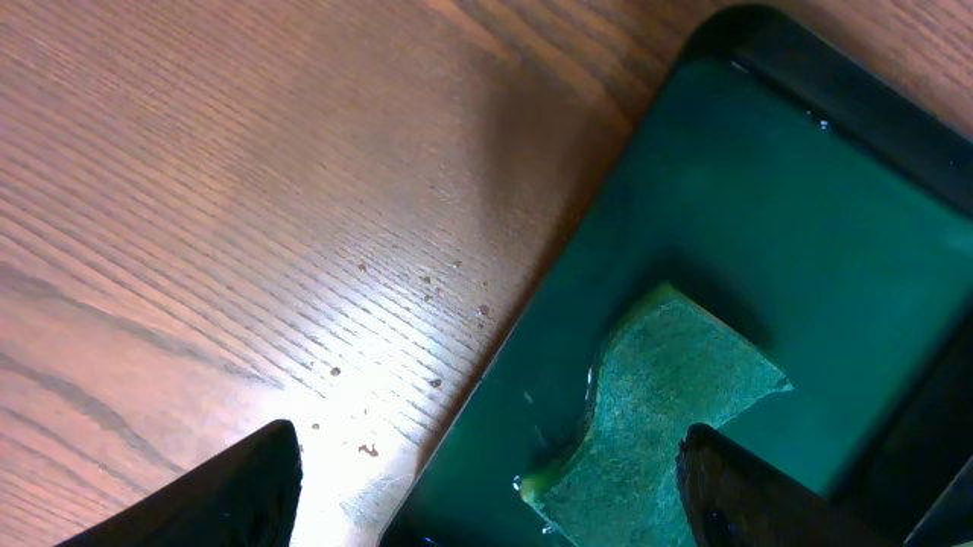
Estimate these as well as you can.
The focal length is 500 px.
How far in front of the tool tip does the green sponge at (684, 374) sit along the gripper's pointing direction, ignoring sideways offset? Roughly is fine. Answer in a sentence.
The gripper's remaining advance to be level with the green sponge at (684, 374) is 10 cm.
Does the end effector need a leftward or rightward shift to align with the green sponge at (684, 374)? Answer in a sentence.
For alignment with the green sponge at (684, 374), the direction of travel is right.
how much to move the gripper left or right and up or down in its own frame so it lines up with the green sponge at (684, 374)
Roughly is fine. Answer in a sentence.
The in-plane displacement from the gripper axis to the green sponge at (684, 374) amounts to 8 cm right and 6 cm down.
